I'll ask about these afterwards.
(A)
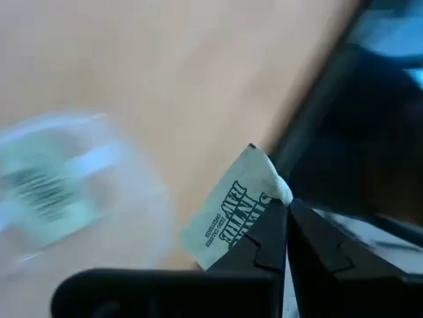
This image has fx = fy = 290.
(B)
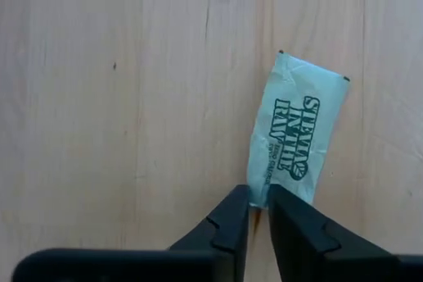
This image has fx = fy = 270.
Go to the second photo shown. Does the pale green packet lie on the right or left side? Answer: right
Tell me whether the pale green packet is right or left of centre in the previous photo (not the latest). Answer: left
